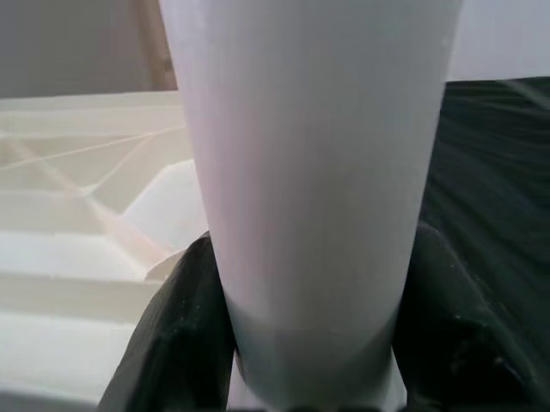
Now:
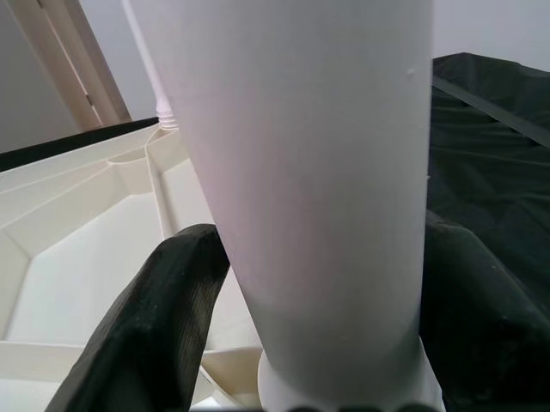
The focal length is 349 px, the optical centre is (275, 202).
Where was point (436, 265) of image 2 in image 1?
on the gripper
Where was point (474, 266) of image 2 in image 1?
on the gripper
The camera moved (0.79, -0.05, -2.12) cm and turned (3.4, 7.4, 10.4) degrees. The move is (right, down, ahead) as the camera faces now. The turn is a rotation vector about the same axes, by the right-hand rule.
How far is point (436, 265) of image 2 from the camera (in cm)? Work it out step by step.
Same point in image 1: it moves with the camera, so can't triangulate
Depth ≈ 6.5 cm
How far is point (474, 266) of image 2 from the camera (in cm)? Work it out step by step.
Same point in image 1: it moves with the camera, so can't triangulate
Depth ≈ 6.2 cm
